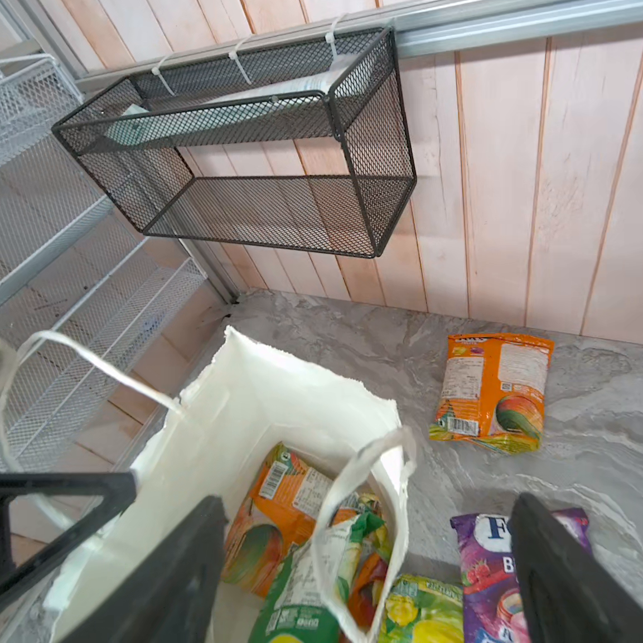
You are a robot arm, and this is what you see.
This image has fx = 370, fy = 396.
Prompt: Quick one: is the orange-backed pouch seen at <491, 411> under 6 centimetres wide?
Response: No.

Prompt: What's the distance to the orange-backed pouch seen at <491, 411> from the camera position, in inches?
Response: 17.4 inches.

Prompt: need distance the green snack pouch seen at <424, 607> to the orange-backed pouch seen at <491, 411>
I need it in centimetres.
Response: 19.5 centimetres.

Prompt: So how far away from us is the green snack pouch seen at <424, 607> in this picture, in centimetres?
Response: 34.6 centimetres.

